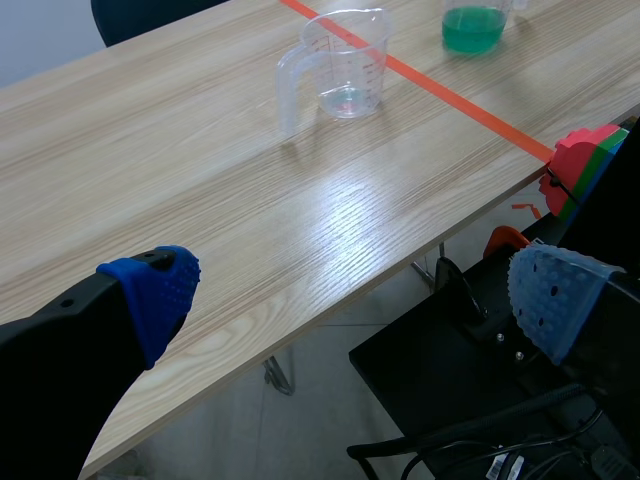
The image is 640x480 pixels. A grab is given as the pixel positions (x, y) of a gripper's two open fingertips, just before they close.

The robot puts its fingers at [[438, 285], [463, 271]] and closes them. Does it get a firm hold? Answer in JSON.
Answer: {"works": true}

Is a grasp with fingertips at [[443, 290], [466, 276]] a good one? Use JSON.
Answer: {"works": true}

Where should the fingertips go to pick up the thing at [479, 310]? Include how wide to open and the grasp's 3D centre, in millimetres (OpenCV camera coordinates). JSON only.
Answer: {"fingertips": [[436, 288], [479, 290]], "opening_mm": 56, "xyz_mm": [186, 56, 541]}

